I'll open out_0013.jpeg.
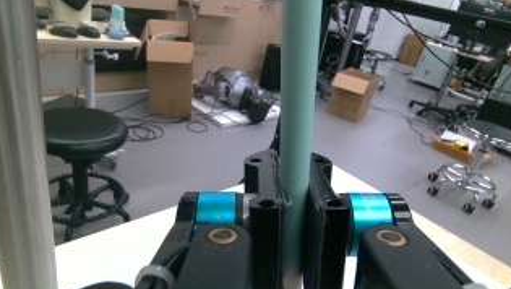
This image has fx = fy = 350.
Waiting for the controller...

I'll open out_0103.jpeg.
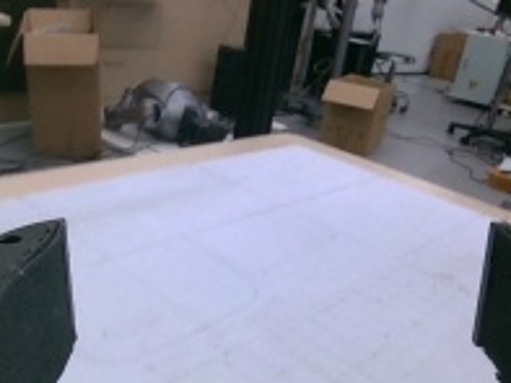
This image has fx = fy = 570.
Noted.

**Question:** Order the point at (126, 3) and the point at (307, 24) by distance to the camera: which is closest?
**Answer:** point at (126, 3)

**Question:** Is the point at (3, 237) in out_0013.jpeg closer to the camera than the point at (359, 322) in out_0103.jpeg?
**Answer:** Yes.

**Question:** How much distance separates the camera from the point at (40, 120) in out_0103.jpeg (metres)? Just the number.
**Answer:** 2.31

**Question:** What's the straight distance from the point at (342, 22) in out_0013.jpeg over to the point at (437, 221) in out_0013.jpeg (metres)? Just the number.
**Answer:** 2.38

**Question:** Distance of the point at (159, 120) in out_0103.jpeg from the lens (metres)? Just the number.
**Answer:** 2.65

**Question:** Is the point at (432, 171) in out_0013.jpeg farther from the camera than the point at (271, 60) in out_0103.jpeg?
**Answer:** Yes.

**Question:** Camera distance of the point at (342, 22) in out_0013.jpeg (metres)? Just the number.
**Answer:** 3.61

